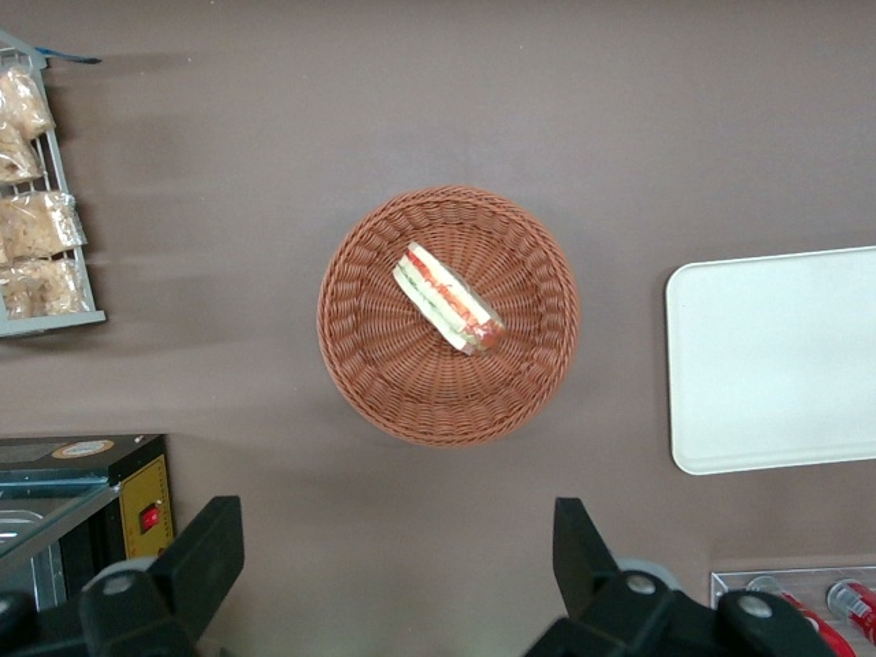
> After setting the jaws for the basket at (x=357, y=360) and then reaching for the sandwich, is the jaw gap too wide or too narrow?
too wide
> If the length of the basket at (x=357, y=360) is found by multiplying the length of the sandwich by some factor, would a factor bigger than 1 be wrong?
no
> If you covered the half of the photo that does show the tray at (x=774, y=360), which half would stay visible, right or left?
left
> If the arm reached for the image centre instead of the tray at (x=774, y=360), which way would it need to shift to reach the tray at (x=774, y=360), right or left?
right
